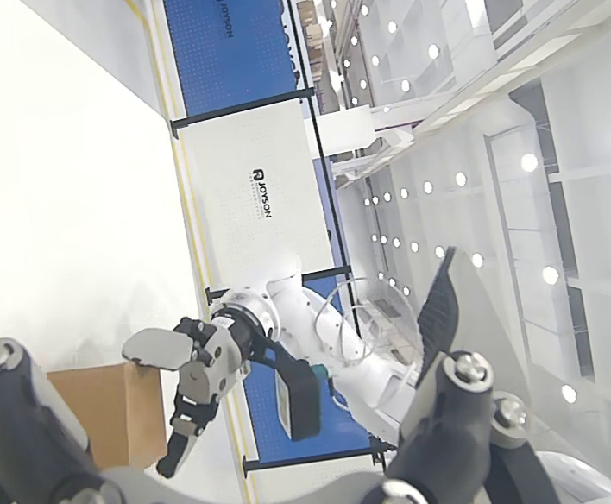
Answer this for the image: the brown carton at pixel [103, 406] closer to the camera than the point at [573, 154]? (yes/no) yes
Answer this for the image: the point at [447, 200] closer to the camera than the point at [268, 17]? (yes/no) no
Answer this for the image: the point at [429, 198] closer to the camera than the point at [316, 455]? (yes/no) no
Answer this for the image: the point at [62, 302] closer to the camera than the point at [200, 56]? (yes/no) yes
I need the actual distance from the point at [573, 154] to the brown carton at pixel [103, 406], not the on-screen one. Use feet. about 17.9 ft
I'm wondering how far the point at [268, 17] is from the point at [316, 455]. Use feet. about 11.1 ft
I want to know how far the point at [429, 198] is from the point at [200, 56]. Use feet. about 16.1 ft
